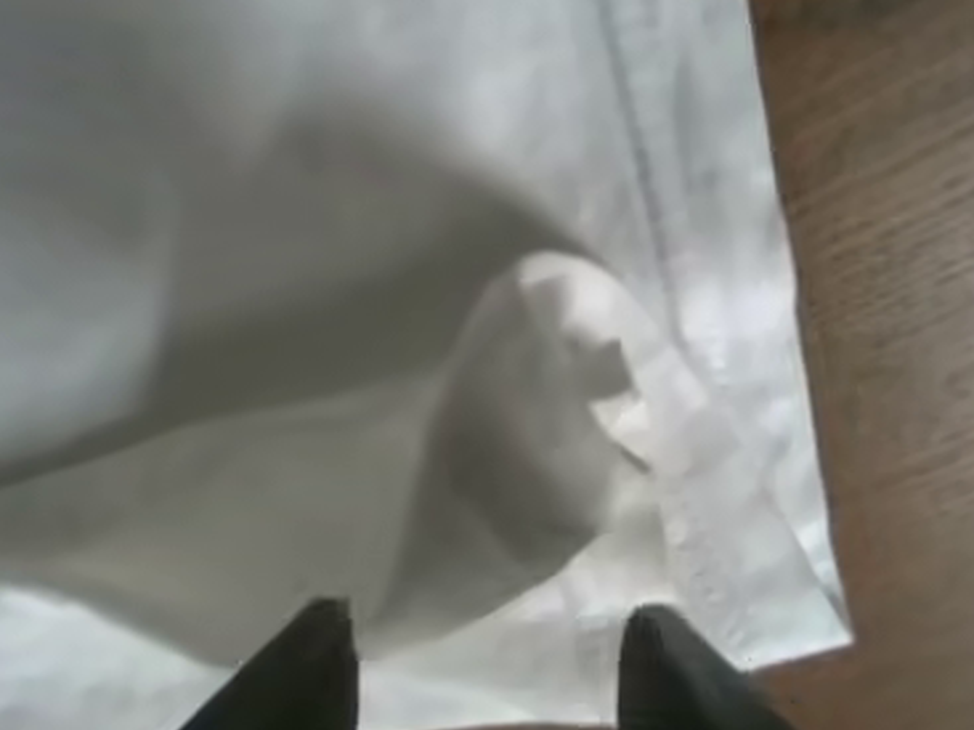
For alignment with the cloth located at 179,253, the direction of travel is left.
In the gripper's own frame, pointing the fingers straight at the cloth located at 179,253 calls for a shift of 2.0 in to the left and 0.9 in up.
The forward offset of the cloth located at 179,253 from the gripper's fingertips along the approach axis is 2.4 in.
